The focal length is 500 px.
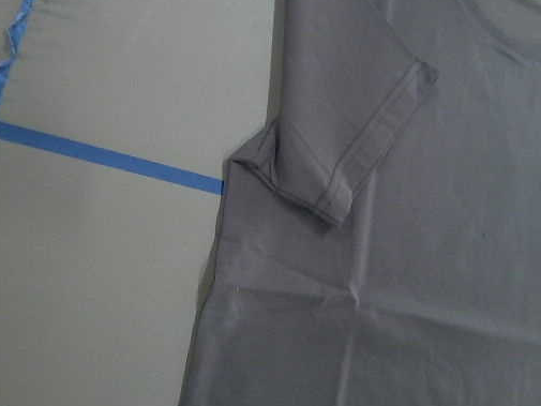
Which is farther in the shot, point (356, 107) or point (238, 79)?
point (356, 107)

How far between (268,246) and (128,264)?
0.090m

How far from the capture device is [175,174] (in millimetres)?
308

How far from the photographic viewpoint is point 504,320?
407 mm

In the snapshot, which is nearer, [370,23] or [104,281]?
[104,281]

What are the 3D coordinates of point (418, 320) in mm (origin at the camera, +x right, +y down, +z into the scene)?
(107, 86, 371)

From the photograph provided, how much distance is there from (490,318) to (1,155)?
1.200 ft

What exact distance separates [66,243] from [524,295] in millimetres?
358

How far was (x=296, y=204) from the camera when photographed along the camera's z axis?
34.0 centimetres

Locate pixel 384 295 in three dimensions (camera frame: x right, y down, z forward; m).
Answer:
(0.080, 0.065, 0.361)

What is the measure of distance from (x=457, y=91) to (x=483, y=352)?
8.36 inches

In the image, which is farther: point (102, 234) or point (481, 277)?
point (481, 277)

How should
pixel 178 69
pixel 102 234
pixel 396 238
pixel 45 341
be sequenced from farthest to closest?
pixel 396 238 → pixel 178 69 → pixel 102 234 → pixel 45 341

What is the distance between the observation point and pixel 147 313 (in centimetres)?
28.9

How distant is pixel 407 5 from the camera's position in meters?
0.416

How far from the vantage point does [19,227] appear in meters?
0.265

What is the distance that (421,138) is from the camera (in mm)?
400

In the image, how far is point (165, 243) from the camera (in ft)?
0.982

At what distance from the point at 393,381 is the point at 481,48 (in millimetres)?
296

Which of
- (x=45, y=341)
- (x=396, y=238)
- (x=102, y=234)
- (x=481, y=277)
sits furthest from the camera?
(x=481, y=277)

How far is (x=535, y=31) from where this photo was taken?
485mm

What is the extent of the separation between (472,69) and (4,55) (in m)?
0.368

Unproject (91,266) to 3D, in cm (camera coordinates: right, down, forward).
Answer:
(-10.1, 3.6, 27.9)
